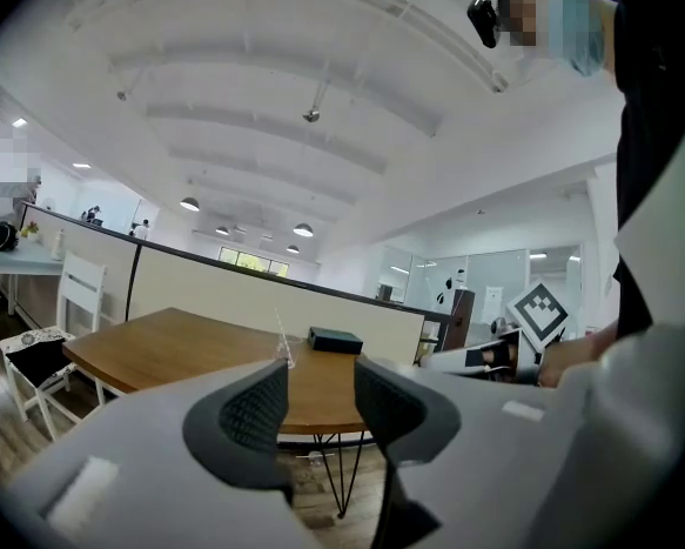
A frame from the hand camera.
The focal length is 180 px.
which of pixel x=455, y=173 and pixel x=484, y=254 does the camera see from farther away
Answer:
It would be pixel x=484, y=254.
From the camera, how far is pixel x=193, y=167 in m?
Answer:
Maybe 3.25 metres.
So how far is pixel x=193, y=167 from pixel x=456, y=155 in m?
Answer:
~5.56 metres
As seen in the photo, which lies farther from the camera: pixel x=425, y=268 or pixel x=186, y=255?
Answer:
Looks like pixel x=425, y=268.
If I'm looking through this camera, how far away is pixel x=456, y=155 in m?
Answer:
Close to 1.69 metres.
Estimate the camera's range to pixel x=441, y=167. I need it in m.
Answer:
Somewhere near 1.93 metres.
